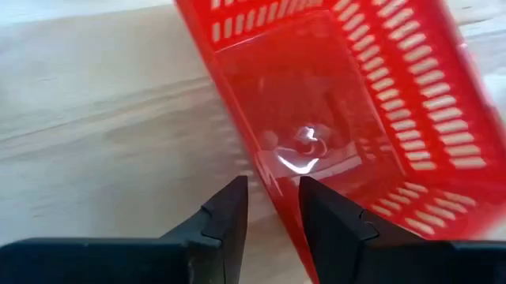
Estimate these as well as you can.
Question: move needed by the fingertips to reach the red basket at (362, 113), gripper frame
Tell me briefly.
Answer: About 6 cm to the right, 2 cm up and 7 cm forward.

